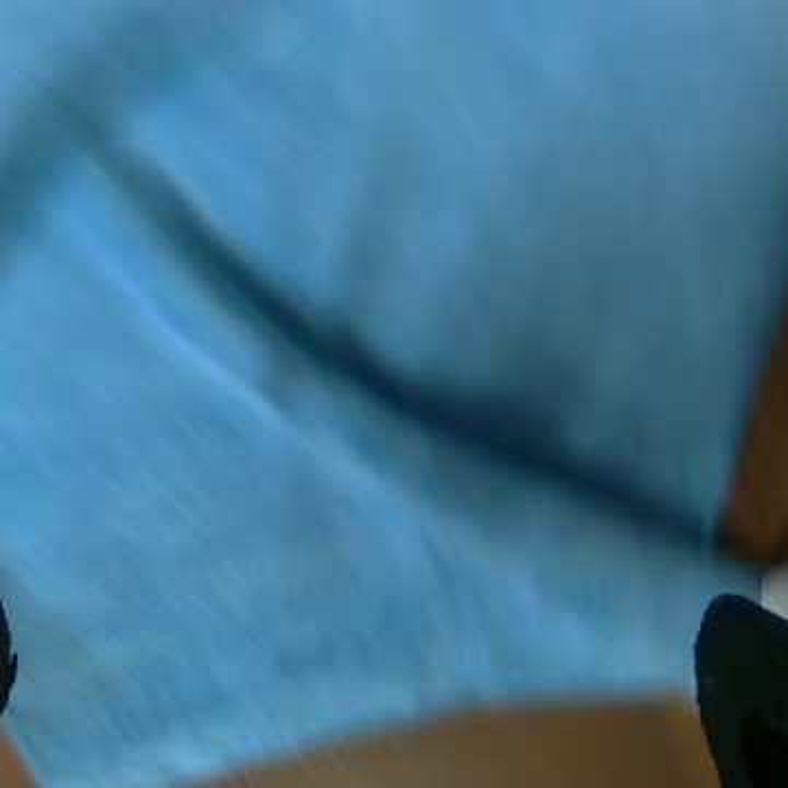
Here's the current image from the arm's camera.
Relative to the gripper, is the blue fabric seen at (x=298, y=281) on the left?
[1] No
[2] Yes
2
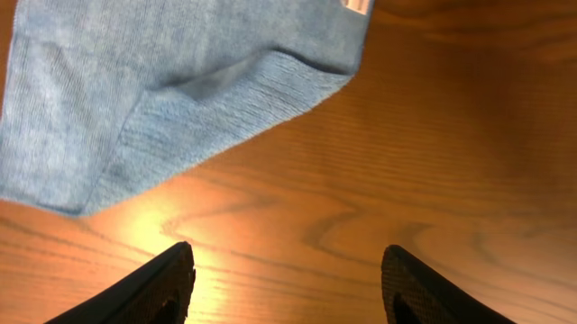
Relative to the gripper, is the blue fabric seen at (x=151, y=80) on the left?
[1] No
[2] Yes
2
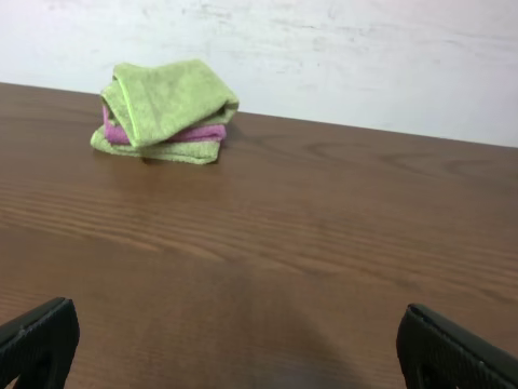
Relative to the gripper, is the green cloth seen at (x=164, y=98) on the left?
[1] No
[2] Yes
2
